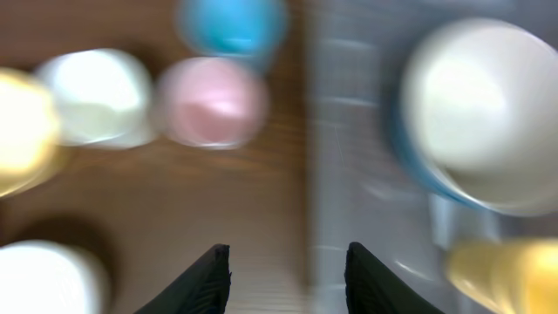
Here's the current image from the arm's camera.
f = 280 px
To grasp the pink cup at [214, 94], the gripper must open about 3.1 inches.
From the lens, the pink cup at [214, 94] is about 9.4 inches away.
